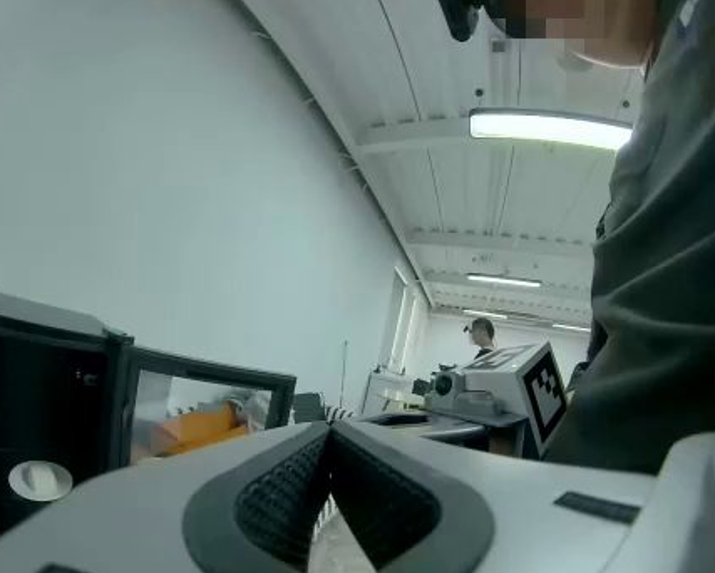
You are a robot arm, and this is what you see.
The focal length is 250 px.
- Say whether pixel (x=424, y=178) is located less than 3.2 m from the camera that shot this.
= yes
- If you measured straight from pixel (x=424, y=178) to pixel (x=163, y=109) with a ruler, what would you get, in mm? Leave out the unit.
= 2146
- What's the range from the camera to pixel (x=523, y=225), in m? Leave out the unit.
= 2.542
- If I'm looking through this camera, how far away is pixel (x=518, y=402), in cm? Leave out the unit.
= 15.3
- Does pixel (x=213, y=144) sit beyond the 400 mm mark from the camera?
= yes
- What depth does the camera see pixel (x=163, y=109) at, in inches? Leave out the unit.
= 29.6
